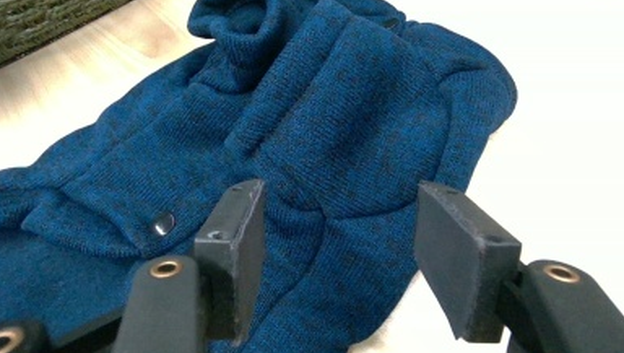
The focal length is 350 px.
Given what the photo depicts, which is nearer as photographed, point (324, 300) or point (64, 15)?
point (324, 300)

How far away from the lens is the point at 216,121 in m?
0.18

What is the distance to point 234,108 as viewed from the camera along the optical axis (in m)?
0.17

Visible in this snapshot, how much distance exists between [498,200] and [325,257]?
0.09 metres

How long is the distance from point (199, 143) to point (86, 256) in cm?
7.5

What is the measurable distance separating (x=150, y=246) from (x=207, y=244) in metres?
0.10

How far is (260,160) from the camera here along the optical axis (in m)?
0.15

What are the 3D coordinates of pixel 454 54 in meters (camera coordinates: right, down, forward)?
(0.071, -0.061, 0.178)

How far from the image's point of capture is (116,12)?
0.30 metres

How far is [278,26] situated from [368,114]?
6.0 centimetres

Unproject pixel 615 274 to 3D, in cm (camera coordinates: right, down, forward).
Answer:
(12.5, 4.0, 14.7)

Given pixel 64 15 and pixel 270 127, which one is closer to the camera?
pixel 270 127

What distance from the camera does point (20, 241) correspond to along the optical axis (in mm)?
171

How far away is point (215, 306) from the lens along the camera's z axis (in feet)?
0.23

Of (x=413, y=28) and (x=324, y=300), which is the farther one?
(x=413, y=28)

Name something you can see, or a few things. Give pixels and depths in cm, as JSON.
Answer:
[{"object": "sweater", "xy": [351, 124], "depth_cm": 15.1}, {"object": "small dark snap button", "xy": [161, 223], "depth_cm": 16.4}]

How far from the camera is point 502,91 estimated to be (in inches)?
6.82

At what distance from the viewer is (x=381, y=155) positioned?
0.501 feet
